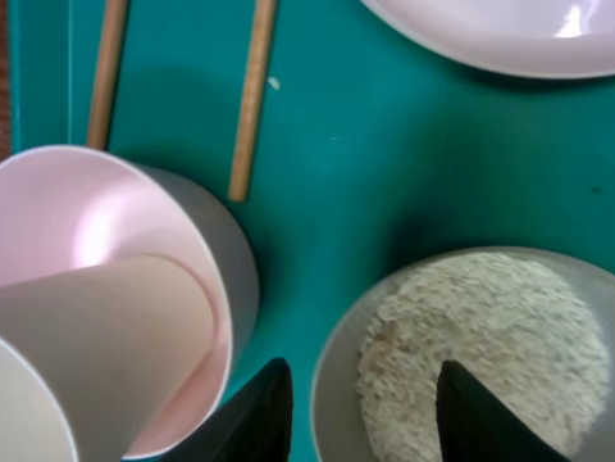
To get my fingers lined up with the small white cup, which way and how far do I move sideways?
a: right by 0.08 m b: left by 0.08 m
b
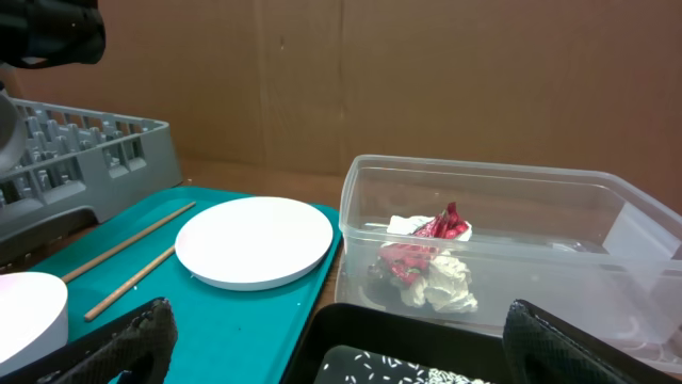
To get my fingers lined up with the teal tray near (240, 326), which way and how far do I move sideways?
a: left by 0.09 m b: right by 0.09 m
a
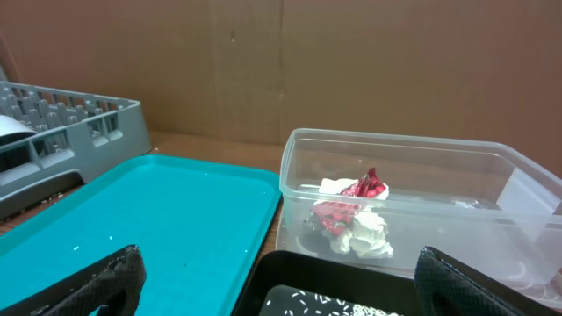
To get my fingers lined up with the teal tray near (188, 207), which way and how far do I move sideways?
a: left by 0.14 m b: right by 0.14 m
a
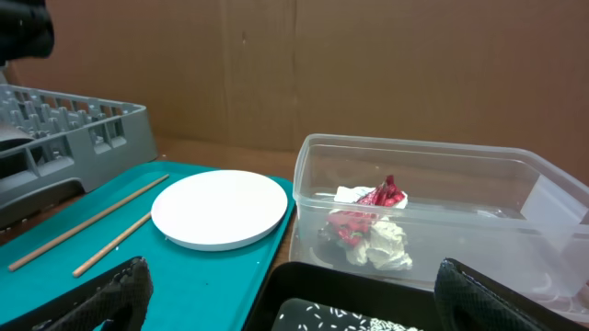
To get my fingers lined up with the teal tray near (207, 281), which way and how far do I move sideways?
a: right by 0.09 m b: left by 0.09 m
b
